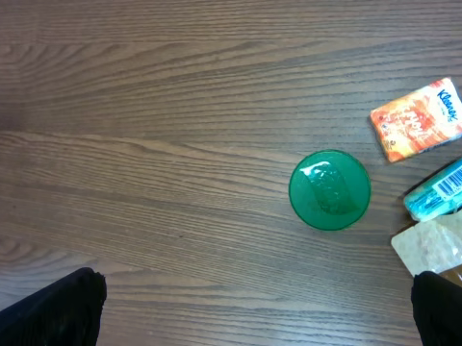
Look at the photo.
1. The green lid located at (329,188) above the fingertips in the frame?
yes
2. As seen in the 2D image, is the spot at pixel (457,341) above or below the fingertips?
below
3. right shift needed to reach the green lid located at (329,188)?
yes
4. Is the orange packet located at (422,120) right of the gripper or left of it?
right
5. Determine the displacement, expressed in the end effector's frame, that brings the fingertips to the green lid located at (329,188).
right: 2.0 in, then down: 1.7 in, then forward: 5.9 in
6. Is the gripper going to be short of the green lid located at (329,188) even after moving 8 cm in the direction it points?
yes
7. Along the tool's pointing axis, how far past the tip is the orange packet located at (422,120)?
8.0 in
